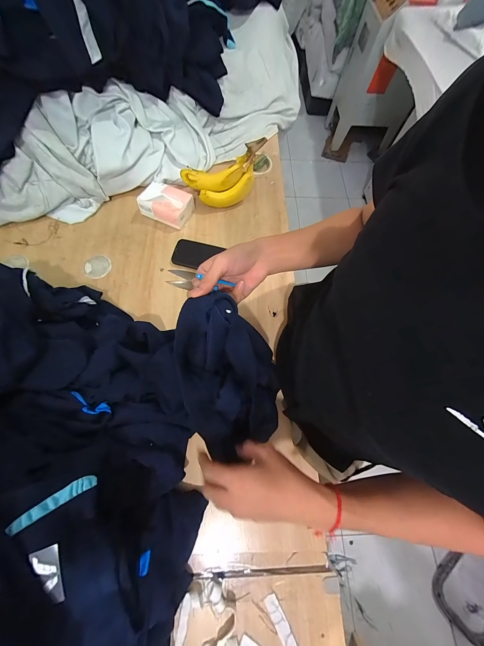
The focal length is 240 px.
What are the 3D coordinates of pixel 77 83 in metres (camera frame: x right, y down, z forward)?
(-0.371, -0.544, 0.529)

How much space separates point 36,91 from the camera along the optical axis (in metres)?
0.530

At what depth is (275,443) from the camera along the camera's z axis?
489 mm

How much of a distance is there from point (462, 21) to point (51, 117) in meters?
1.712

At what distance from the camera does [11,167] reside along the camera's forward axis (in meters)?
0.563

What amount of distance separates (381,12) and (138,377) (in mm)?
2347

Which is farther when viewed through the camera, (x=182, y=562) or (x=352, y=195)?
(x=352, y=195)

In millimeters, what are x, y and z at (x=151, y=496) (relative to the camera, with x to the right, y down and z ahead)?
(-147, 284, 400)

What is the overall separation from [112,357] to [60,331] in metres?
0.101

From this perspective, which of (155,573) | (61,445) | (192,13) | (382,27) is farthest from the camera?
(382,27)

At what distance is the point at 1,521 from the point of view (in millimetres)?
264

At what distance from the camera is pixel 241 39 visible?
0.750m

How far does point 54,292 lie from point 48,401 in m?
0.213

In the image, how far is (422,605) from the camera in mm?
1091

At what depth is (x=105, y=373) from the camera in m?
0.469

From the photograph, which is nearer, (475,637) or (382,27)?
(475,637)

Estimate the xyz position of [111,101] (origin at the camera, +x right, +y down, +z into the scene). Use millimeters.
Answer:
(-327, -558, 588)

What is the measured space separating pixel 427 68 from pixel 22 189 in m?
1.709

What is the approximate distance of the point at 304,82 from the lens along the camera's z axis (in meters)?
2.027

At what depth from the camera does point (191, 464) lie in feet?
1.501

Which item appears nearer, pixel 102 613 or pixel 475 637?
pixel 102 613

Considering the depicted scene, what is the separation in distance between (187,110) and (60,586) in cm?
103.4

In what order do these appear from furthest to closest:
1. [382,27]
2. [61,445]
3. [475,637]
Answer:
[382,27]
[475,637]
[61,445]
